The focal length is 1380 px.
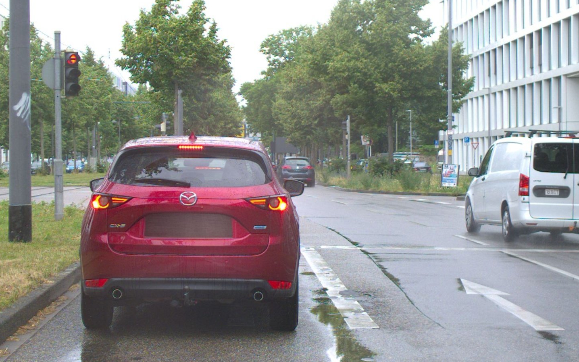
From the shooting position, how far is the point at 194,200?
35.9ft

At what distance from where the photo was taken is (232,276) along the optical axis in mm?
10961

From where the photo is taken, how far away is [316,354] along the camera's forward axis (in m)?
10.6

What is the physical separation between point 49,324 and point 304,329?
225 cm

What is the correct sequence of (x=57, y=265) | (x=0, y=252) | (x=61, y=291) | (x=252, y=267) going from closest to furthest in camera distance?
(x=252, y=267) < (x=61, y=291) < (x=57, y=265) < (x=0, y=252)

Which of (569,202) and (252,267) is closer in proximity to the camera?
(252,267)

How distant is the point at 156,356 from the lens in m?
10.8

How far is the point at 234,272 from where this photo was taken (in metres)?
10.9

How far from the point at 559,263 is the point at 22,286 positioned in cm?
1177

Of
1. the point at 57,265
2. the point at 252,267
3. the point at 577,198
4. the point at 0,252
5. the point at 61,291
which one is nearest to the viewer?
the point at 252,267

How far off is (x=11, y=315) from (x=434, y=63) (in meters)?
57.8

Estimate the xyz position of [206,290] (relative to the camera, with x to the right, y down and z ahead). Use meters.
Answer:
(-0.66, 0.86, 10.91)

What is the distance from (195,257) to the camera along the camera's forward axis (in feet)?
36.2

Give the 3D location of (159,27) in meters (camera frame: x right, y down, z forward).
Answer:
(-6.66, -7.80, 70.52)

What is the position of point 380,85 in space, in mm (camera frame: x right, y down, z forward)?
(4516, -4703, 68669)

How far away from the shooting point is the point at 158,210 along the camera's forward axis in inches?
429

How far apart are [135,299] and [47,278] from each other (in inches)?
131

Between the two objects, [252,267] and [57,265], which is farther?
[57,265]

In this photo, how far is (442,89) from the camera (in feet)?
226

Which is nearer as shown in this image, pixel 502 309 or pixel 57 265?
pixel 502 309

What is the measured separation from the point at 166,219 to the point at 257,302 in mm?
1177

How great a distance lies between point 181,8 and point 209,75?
147 inches

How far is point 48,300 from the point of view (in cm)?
1266
